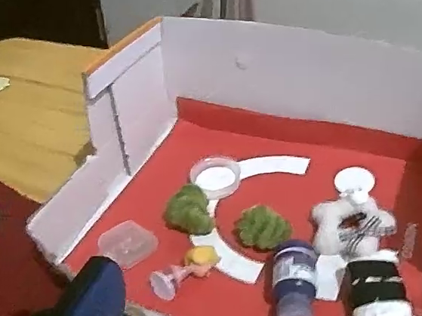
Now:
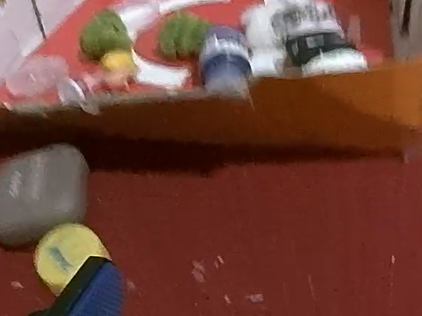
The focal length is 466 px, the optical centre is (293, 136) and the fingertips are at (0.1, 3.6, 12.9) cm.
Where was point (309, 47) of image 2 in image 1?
[367, 283]
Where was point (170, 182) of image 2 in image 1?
out of view
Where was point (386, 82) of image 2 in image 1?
out of view
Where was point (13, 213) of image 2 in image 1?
out of view
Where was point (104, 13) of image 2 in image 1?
[190, 188]
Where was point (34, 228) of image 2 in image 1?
out of view
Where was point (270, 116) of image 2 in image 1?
out of view
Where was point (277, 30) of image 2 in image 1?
[342, 238]
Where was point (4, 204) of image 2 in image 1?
out of view
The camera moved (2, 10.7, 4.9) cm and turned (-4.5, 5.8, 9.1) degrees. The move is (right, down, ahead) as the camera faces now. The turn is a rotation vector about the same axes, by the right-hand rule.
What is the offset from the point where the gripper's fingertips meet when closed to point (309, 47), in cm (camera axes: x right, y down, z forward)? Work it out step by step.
Match in image 1: (367, 283)
Lens distortion: small
Without the rotation = (367, 283) rotated by (4.5, -5.8, -9.1) degrees = (337, 233)
Parallax in y = 233 - 47 = 186 px
Pixels from centre = 233 - 136 = 97 px
Depth = (focal length * move down - pixels from centre * move ahead) / parallax = (466 * 10.7 - 97 * 4.9) / 186 = (4986.2 - 475.3) / 186 = 4510.9 / 186 = 24.3 cm
Right of the camera = (x - centre x) * depth / focal length = (309 - 293) * 24.3 / 466 = 0.8 cm
Down from the camera = (y - centre y) * depth / focal length = (47 - 136) * 24.3 / 466 = -4.6 cm
From the fingertips = (right, down, depth) - fingertips = (0.8, -4.6, 24.3) - (0.1, 3.6, 12.9) = (0.7, -8.2, 11.4) cm
If I closed now, would that point be between the fingertips? no
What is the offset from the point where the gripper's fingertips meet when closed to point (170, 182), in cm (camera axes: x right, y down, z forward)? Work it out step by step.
Match in image 1: out of view, so can't triangulate
Depth by eye ≈ 19.9 cm
Right of the camera ≈ -5.4 cm
Down from the camera ≈ 2.0 cm
From the fingertips = (right, down, depth) - fingertips = (-5.4, 2.0, 19.9) - (0.1, 3.6, 12.9) = (-5.5, -1.6, 7.0) cm
If I closed now, would that point be between the fingertips? no
